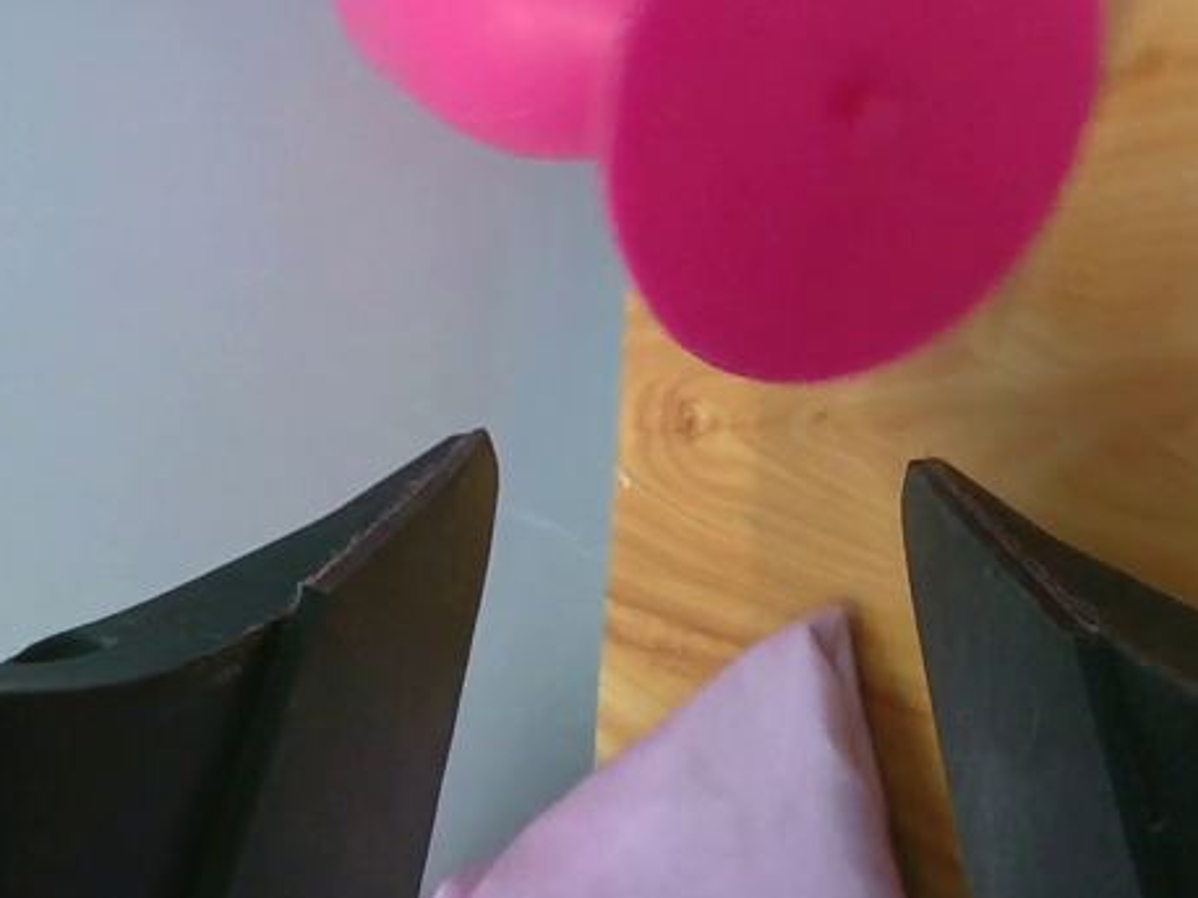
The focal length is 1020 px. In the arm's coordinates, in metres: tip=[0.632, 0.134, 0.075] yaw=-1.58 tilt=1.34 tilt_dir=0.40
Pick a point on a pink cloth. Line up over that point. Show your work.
Pink cloth: pixel (729, 839)
Where the gripper would land: (917, 487)
Offset right in the image ≈ -0.029 m
Offset up in the image ≈ -0.059 m
Image right, in the arm's axes = (cos(yaw), sin(yaw)) = (cos(-1.58), sin(-1.58)) = (-0.009, -1.000)
Image up, in the arm's axes = (-sin(yaw), cos(yaw)) = (1.000, -0.009)
Move = offset right × image right + offset up × image up = -0.029 × (-0.009, -1.000) + (-0.059) × (1.000, -0.009) = (-0.059, 0.030) m
New position = tip + move = (0.632, 0.134) + (-0.059, 0.030) = (0.573, 0.164) m
Length of the move = √((-0.059)² + 0.030²) = 0.066 m
Lined up before moving (within 0.02 m)? 0.066 ≥ 0.02, so no
